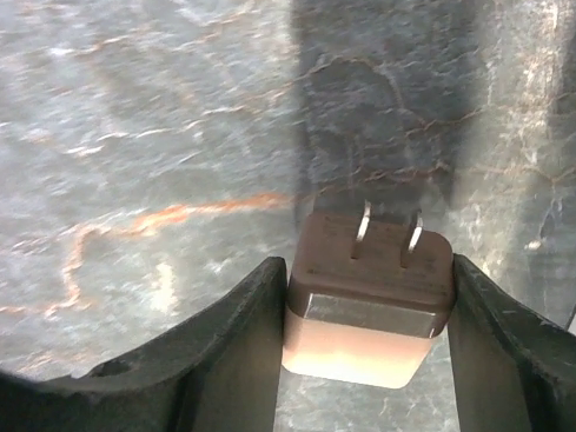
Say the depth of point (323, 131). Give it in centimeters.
14.2
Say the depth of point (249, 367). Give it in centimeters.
10.1
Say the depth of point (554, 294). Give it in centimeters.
16.3
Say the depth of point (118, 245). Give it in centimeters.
18.9
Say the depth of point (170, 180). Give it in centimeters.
16.5
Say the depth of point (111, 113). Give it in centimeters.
15.4
